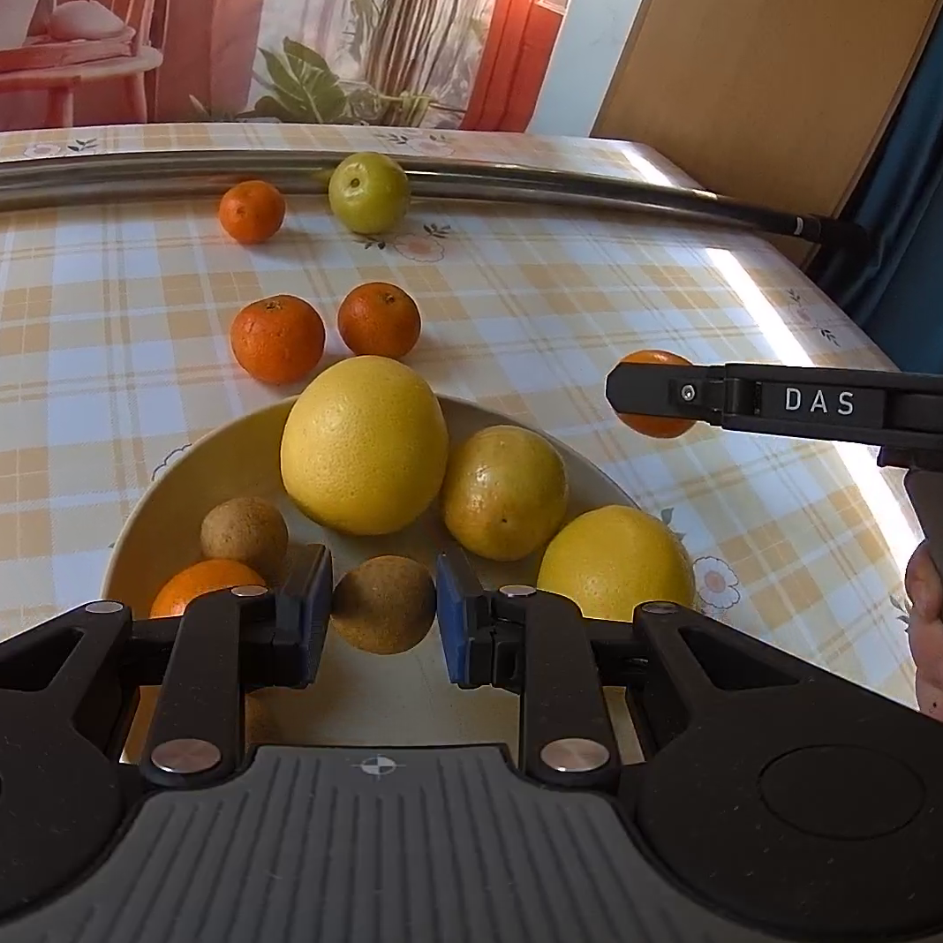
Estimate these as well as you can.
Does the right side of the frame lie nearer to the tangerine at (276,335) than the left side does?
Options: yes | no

no

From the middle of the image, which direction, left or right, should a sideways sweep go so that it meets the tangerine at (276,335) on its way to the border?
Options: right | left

left

